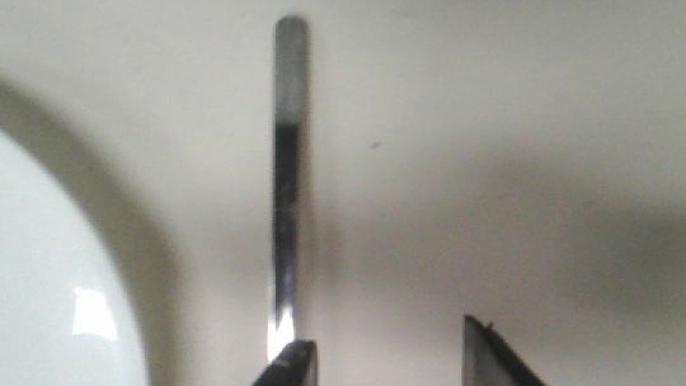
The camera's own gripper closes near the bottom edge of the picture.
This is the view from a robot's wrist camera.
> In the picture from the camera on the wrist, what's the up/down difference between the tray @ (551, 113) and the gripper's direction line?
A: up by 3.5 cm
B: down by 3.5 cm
A
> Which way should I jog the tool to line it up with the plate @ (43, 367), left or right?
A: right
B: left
B
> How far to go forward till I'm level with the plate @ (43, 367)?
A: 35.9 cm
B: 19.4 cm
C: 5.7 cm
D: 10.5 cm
C
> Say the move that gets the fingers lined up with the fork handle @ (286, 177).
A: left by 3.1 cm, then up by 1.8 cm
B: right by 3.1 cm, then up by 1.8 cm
A
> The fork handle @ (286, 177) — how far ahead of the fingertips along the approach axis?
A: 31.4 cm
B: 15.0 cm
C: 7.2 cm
C
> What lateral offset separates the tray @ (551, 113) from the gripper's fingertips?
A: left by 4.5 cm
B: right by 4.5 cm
B
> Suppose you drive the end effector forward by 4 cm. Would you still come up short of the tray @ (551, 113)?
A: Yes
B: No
A
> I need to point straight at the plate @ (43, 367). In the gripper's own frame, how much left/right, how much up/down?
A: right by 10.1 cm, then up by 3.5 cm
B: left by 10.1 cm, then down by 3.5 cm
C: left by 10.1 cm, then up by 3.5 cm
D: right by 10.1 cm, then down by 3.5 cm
B
